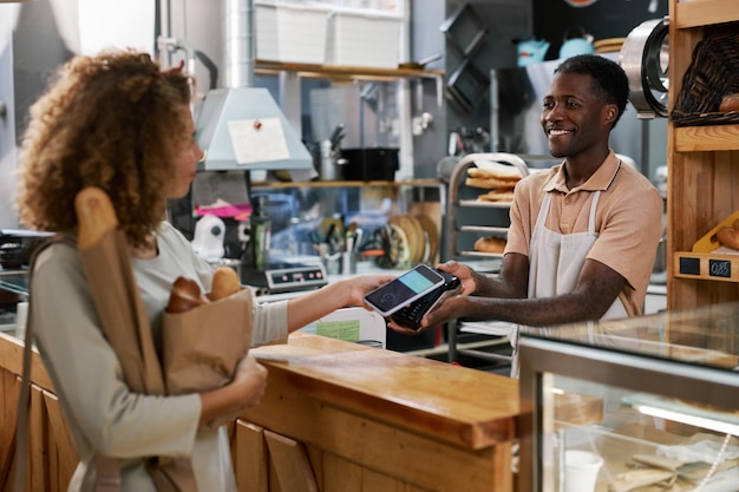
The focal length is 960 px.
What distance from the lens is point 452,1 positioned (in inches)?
257

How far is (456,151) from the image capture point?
637 cm

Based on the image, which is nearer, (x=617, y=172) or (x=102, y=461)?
(x=102, y=461)

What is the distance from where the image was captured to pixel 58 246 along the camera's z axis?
1.52 meters

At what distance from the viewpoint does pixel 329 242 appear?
5992 mm

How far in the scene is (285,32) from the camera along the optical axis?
5734 millimetres

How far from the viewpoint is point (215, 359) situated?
1549 millimetres

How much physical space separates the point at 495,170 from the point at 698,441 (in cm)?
337

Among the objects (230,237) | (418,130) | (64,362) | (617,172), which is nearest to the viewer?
(64,362)

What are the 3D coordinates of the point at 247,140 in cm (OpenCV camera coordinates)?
(-65, -56, 511)

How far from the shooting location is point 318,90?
6250 mm

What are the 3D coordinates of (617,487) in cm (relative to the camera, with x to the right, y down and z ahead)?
(44, 43, 171)

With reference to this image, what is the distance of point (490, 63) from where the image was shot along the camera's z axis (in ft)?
22.2

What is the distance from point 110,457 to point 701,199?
2179 mm

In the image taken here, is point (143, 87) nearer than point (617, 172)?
Yes

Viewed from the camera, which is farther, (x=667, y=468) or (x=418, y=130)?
(x=418, y=130)

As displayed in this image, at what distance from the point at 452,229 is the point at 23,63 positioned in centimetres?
245

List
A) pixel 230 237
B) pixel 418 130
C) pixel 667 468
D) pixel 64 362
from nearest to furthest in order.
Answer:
pixel 64 362
pixel 667 468
pixel 230 237
pixel 418 130

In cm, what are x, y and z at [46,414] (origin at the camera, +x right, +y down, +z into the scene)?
(-88, 46, 262)

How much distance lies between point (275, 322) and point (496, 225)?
15.0 feet

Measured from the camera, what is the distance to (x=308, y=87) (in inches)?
245

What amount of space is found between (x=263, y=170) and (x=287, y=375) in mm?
3695

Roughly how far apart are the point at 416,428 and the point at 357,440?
0.21 metres
